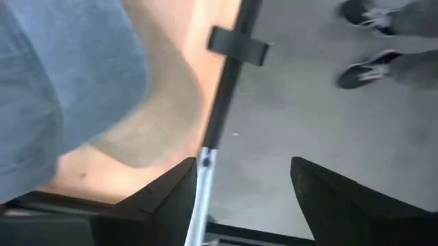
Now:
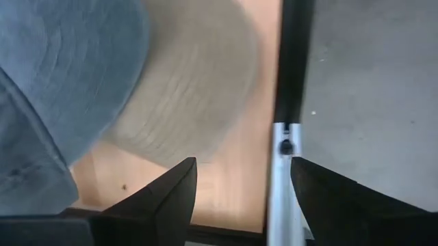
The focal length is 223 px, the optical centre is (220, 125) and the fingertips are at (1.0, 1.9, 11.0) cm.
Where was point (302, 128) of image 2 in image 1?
[219, 151]
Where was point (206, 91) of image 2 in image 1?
[169, 124]
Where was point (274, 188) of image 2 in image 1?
[196, 186]
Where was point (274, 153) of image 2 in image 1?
[199, 165]
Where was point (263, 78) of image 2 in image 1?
[200, 119]
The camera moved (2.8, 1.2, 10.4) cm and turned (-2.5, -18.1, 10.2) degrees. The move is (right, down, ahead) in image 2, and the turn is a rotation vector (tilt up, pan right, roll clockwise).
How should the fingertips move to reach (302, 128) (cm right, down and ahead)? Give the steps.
Match in image 1: (219, 151)
Lens distortion: small
With the camera's turn undone = (219, 151) rotated by (2.5, 18.1, -10.2) degrees = (295, 136)
Shift in y = 136 - 128 = 8 px, too small to triangulate
Depth by eye ≈ 15.9 cm
Right of the camera = (x - centre x) * depth / focal length = (302 - 220) * 15.9 / 223 = 5.8 cm
Down from the camera = (y - centre y) * depth / focal length = (128 - 125) * 15.9 / 223 = 0.2 cm
Offset = (right, down, depth) - fingertips = (5.8, 0.2, 15.9) - (1.0, 1.9, 11.0) = (4.8, -1.7, 4.9) cm
Between the fingers? no
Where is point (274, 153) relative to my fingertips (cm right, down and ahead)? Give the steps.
Match in image 1: (199, 165)
Lens distortion: small
With the camera's turn undone = (199, 165) rotated by (2.5, 18.1, -10.2) degrees = (277, 153)
Shift in x = 277 - 274 = 3 px, too small to triangulate
Depth by eye ≈ 15.7 cm
Right of the camera = (x - centre x) * depth / focal length = (274 - 220) * 15.7 / 223 = 3.8 cm
Down from the camera = (y - centre y) * depth / focal length = (153 - 125) * 15.7 / 223 = 2.0 cm
Offset = (right, down, depth) - fingertips = (3.8, 2.0, 15.7) - (1.0, 1.9, 11.0) = (2.8, 0.1, 4.7) cm
Between the fingers? no
